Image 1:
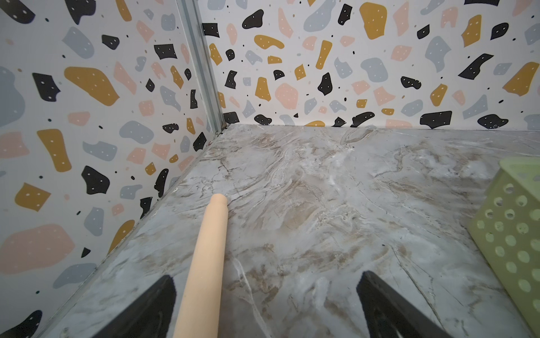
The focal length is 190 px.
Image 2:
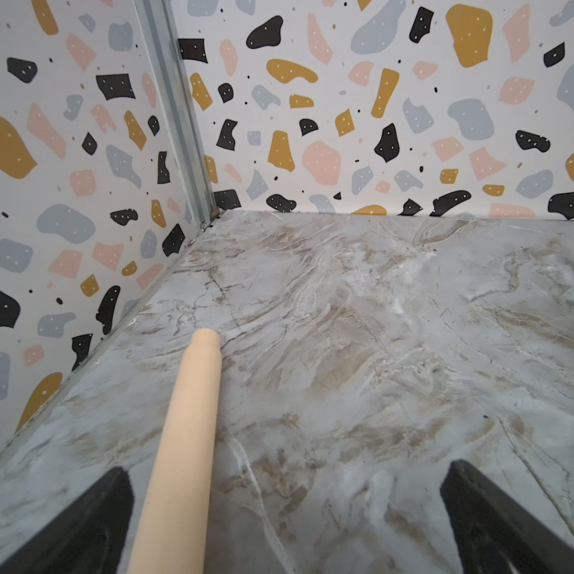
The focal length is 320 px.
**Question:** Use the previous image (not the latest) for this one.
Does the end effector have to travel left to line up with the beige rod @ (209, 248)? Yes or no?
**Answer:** yes

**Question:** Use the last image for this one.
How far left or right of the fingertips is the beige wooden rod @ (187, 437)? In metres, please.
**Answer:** That's 0.058 m left.

